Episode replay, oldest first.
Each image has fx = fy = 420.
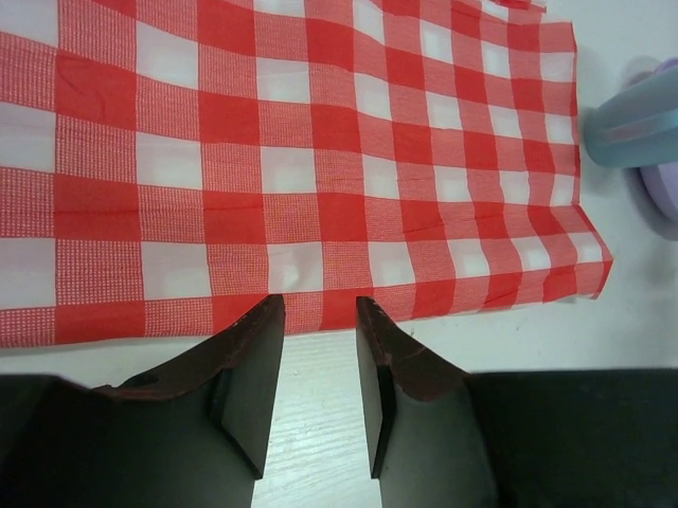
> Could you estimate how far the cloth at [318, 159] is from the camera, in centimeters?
The camera is 24.3 centimeters from the cloth at [318, 159].
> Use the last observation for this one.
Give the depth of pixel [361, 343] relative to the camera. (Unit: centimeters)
Somewhere near 14.2 centimeters.
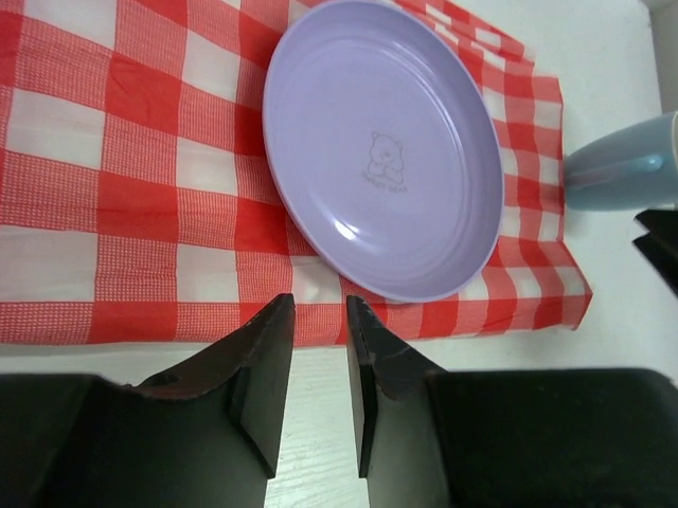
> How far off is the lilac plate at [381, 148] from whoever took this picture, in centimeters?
The lilac plate at [381, 148] sits about 28.2 centimeters away.
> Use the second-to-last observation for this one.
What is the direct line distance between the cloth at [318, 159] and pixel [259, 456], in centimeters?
~17.4 centimeters
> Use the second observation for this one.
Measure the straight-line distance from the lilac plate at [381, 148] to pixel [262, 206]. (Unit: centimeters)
Roughly 10.3 centimeters.
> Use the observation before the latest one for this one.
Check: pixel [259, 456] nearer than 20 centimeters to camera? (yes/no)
yes
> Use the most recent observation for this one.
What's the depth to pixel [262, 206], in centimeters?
That's 22.3 centimeters.
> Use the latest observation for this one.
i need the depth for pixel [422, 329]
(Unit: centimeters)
Pixel [422, 329] sits about 27.6 centimeters away.
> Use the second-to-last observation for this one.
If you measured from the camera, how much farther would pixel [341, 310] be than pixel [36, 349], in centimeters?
Pixel [341, 310] is 5.5 centimeters farther back.
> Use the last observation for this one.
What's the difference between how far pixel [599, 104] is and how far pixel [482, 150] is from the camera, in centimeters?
The gap is 18.9 centimeters.
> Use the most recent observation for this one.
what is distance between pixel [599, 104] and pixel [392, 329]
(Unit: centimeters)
44.9 centimeters or so.
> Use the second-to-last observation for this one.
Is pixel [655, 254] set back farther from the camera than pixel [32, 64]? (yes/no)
yes
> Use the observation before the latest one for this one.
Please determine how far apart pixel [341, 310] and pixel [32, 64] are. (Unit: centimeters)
Roughly 18.2 centimeters in a straight line.
